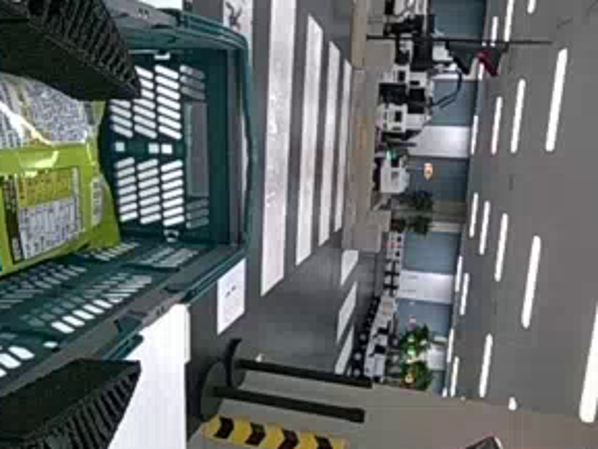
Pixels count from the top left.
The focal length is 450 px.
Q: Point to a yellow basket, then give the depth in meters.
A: This photo doesn't show any yellow basket.
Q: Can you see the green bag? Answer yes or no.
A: Yes
